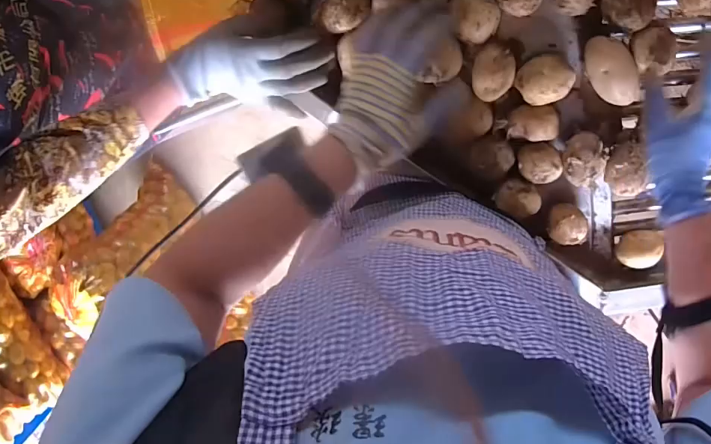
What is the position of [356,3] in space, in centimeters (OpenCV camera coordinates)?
(-0.4, -22.3, 44.0)

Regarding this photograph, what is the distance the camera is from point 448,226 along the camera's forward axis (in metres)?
0.33

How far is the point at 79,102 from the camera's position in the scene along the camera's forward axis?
0.59 m

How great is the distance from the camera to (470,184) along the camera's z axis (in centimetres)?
50.3

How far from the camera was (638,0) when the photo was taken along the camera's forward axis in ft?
1.11

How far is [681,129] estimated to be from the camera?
0.31m

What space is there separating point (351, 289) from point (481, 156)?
304 millimetres

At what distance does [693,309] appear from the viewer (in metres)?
0.33

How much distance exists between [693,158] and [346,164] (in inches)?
12.04

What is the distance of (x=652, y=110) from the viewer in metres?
0.33

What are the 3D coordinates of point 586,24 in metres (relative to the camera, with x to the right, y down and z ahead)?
(0.239, -0.202, 0.405)

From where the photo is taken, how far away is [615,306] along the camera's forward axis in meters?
0.50

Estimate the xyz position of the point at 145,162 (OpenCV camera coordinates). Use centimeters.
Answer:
(-77.8, -18.6, 156.5)

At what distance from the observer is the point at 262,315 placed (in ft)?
0.79
